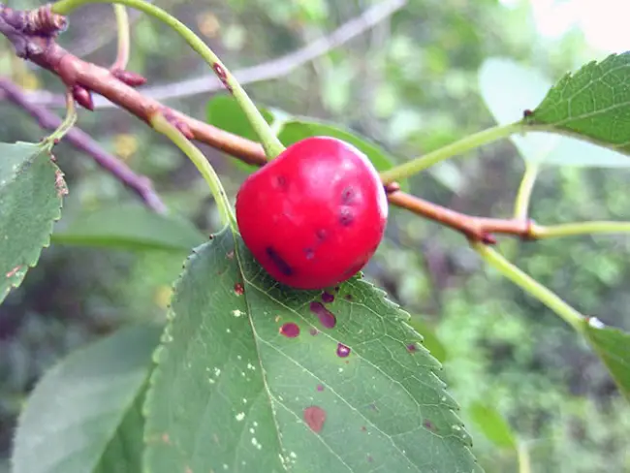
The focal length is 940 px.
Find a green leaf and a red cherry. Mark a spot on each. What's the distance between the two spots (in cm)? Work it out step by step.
Green leaf: pixel (293, 378), depth: about 11.6 cm
Red cherry: pixel (312, 212), depth: about 11.4 cm
Difference in the image plane: about 2.1 cm
Depth difference = 11.6 - 11.4 = 0.2 cm
Distance = sqrt(difference in the image plane^2 + depth difference^2) = sqrt(2.1^2 + 0.2^2) = 2.1 cm
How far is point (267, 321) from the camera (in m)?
0.119
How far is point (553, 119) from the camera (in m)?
0.144
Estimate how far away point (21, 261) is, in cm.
11.5
